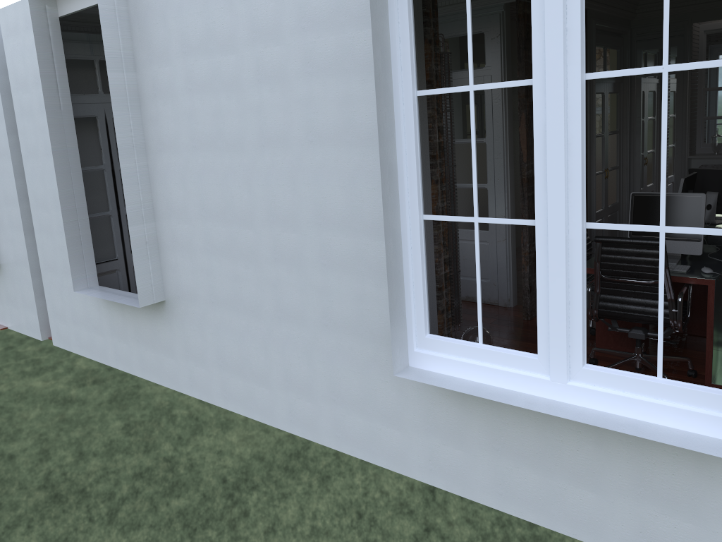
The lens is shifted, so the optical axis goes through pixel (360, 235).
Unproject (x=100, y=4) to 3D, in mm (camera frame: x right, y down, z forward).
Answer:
(-1665, -1478, 3991)

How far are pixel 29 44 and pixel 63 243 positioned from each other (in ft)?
5.42

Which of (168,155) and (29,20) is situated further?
(29,20)

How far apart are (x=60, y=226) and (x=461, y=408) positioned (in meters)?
3.93

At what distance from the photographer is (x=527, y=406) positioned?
249 cm

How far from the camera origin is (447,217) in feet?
9.00

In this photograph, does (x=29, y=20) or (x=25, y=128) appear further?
(x=25, y=128)

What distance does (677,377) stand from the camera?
424 cm

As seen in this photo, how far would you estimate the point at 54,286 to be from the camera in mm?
5621

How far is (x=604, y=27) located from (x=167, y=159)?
485 centimetres

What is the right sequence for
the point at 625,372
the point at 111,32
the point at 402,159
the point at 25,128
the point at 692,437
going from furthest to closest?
the point at 25,128
the point at 111,32
the point at 402,159
the point at 625,372
the point at 692,437

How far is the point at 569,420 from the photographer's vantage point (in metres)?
2.66

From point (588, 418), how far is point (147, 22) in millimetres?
3475

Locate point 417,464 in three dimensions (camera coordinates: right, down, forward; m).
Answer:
(0.30, 1.19, 3.25)

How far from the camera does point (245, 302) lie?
3919 mm

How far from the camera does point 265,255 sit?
146 inches

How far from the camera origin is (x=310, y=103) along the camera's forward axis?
3263 mm

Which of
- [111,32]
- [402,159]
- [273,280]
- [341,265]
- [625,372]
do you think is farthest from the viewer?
[111,32]

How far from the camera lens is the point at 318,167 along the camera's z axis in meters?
3.31

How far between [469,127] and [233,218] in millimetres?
2920

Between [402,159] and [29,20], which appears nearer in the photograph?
[402,159]

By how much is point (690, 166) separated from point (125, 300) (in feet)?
20.8

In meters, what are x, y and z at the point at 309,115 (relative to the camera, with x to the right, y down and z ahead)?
(-0.27, -0.63, 3.28)
